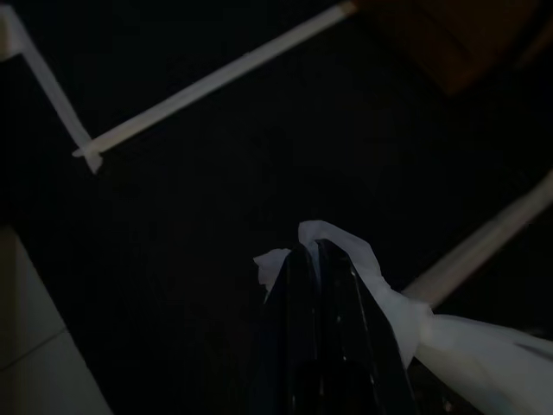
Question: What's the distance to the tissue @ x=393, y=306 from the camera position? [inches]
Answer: approx. 4.8 in

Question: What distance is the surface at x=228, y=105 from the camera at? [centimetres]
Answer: approx. 75.9 cm

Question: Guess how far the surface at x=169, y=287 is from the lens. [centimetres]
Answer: approx. 65.1 cm

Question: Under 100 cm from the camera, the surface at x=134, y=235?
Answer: yes

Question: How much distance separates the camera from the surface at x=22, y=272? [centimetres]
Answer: approx. 64.9 cm

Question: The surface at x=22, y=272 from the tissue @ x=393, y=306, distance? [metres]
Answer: approx. 0.746 m

